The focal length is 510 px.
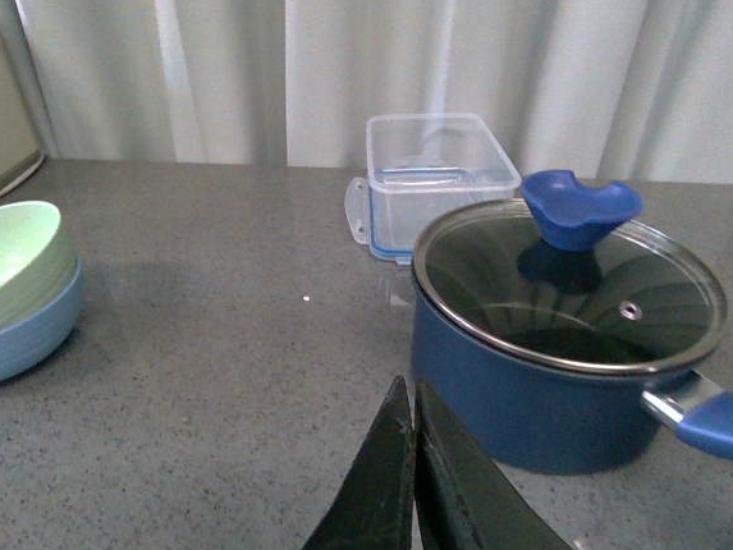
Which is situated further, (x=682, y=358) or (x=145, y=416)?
(x=145, y=416)

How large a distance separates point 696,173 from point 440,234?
0.487 m

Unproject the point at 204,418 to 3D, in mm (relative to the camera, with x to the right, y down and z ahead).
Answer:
(-99, 87, 306)

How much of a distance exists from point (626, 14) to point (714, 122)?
7.04 inches

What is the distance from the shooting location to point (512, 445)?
0.885 feet

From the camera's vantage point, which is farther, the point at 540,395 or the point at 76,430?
the point at 76,430

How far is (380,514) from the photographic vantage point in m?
0.065

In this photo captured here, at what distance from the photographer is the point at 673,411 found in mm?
228

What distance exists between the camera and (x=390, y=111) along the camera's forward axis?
2.044 feet

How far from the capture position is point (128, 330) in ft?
1.225

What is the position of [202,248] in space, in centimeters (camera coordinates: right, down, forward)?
(-15.5, -2.5, 47.8)

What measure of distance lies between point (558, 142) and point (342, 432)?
1.549ft

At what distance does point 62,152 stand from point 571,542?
2.333ft

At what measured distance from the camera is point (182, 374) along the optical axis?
0.338 metres

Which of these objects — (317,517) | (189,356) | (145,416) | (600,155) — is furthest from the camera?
(600,155)

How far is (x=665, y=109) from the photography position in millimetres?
604

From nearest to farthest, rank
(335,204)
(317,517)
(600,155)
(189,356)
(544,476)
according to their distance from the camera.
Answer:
(317,517) → (544,476) → (189,356) → (335,204) → (600,155)

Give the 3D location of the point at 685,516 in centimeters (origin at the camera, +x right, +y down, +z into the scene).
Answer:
(16.3, 12.4, 26.2)

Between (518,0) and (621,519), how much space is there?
1.656ft

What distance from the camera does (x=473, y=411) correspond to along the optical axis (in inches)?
10.69

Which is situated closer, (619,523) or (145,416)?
(619,523)

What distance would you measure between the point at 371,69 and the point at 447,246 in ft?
1.209

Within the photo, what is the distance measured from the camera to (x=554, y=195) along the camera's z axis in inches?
10.80
